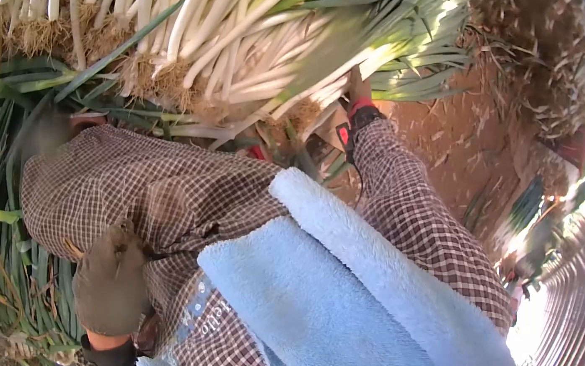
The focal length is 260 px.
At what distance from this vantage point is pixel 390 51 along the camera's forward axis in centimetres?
57.1

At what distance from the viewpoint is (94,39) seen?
28.9cm

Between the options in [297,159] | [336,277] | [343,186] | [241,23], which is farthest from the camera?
[343,186]

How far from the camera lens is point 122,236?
0.21 metres

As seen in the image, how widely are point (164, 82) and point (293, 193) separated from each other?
0.35 meters

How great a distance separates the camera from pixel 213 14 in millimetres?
302

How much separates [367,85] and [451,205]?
1.07 meters

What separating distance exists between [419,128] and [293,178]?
0.94 m

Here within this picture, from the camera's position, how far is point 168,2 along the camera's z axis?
286mm

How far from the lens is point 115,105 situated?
517 millimetres

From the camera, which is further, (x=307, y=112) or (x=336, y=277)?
(x=307, y=112)

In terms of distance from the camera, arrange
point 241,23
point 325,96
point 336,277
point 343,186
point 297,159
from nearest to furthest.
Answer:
point 336,277 → point 241,23 → point 325,96 → point 297,159 → point 343,186

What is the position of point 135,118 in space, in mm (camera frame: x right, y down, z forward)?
(-419, -178, 586)

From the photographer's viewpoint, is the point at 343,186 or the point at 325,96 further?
the point at 343,186

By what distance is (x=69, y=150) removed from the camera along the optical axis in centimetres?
34.1

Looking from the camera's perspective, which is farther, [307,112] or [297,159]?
[297,159]

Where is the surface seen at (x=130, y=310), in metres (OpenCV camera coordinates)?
(-0.154, 0.130, 0.195)

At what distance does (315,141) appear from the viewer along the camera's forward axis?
78.2 centimetres

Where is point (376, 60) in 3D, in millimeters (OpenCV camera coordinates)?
(220, -295, 565)

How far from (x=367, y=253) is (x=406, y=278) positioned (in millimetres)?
24

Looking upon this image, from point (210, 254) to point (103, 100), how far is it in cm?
60.2

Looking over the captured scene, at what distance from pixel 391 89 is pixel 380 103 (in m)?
0.07

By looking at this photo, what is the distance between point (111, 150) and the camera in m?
0.39
